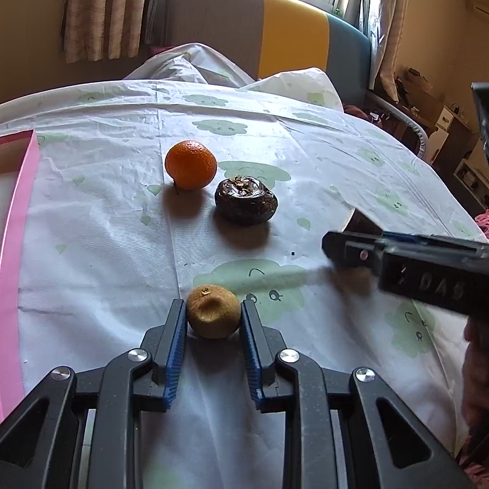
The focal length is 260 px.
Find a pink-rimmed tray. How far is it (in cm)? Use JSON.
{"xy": [10, 248], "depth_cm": 10.5}
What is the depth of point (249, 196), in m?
0.17
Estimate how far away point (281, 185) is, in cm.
21.9
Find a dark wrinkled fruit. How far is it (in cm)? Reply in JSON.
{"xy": [246, 199], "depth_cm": 16.3}
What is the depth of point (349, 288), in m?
0.15
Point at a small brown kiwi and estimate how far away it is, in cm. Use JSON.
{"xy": [213, 311], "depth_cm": 10.7}
